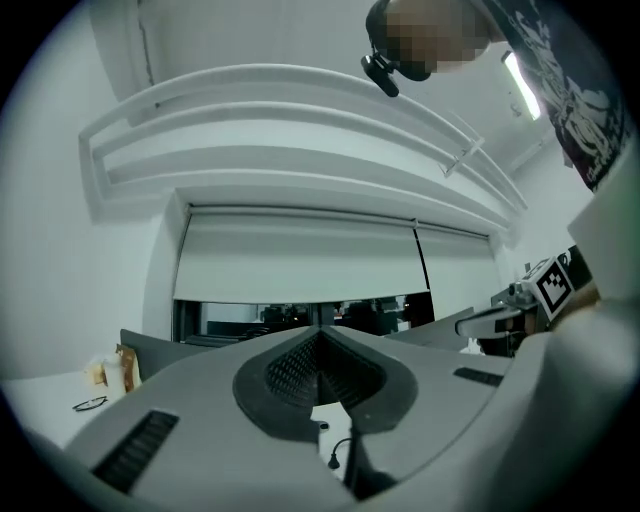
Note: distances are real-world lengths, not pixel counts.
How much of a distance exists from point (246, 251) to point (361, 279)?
0.72 m

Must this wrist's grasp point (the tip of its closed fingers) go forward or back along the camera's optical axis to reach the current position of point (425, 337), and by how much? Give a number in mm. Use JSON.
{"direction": "forward", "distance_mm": 469}

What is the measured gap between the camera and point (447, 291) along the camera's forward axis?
3.414 ft

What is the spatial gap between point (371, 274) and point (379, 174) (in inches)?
27.73

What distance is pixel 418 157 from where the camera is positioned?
0.96 metres

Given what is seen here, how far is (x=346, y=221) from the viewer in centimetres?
104.9

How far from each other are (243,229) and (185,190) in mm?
446

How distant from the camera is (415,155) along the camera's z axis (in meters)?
0.95

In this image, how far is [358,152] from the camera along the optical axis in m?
0.85

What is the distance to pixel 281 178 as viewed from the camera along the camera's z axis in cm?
80.8

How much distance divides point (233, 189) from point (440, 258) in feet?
5.52

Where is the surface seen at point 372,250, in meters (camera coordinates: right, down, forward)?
(0.375, -0.027, 1.013)

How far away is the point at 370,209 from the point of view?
1034mm

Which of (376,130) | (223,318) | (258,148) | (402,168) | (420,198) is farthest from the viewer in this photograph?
(420,198)

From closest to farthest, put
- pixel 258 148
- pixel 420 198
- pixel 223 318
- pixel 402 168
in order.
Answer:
1. pixel 258 148
2. pixel 223 318
3. pixel 402 168
4. pixel 420 198

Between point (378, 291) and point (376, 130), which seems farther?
point (378, 291)

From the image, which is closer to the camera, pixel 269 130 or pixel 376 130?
pixel 376 130

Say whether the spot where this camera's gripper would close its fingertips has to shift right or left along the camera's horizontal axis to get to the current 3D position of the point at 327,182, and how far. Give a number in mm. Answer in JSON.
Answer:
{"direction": "right", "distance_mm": 47}

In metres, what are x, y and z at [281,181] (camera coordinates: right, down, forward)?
(-0.211, -0.418, 0.800)

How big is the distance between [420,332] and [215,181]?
4.391 feet

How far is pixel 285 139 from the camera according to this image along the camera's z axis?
76.6 centimetres

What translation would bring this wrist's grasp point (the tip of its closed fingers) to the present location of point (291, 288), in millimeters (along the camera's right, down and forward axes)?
(-158, 137, 710)

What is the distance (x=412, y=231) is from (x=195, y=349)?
1557mm

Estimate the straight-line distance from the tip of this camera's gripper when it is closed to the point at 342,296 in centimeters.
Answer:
78.8

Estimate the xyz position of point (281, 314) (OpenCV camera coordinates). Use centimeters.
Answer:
(-23.1, 37.7, 89.2)

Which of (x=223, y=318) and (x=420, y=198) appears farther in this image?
(x=420, y=198)

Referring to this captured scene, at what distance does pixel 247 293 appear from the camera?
762 mm
